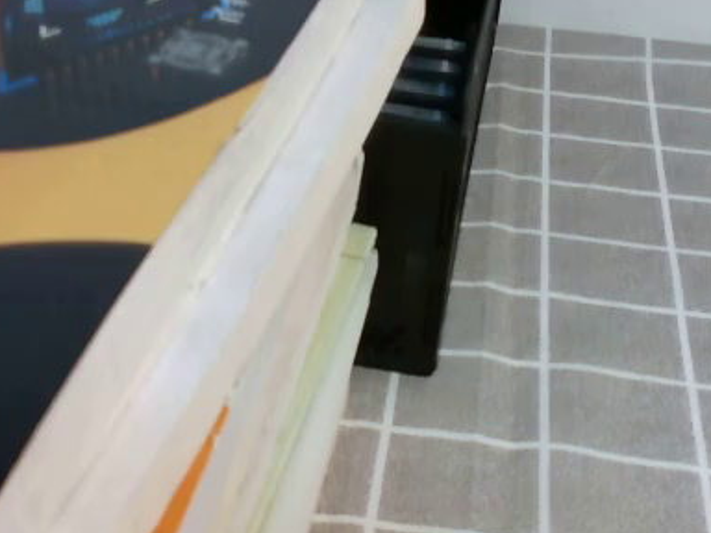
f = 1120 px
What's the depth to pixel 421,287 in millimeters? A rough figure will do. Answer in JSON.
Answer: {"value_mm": 344}
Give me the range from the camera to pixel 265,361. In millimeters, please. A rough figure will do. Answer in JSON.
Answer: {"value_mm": 216}
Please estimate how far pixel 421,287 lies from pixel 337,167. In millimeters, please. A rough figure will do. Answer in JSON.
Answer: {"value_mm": 127}
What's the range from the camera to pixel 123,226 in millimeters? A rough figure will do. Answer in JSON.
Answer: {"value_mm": 165}
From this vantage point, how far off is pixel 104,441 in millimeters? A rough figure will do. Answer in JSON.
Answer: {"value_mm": 155}
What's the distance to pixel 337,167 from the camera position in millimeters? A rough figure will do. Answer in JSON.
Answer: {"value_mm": 222}
